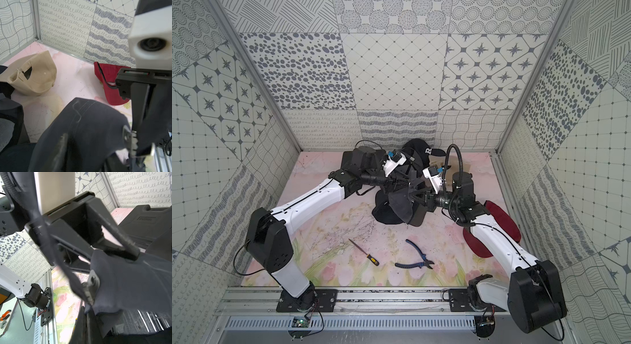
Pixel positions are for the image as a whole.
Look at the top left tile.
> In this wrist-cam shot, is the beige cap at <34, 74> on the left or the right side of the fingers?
Left.
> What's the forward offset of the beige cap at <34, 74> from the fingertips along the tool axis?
31.4 cm.
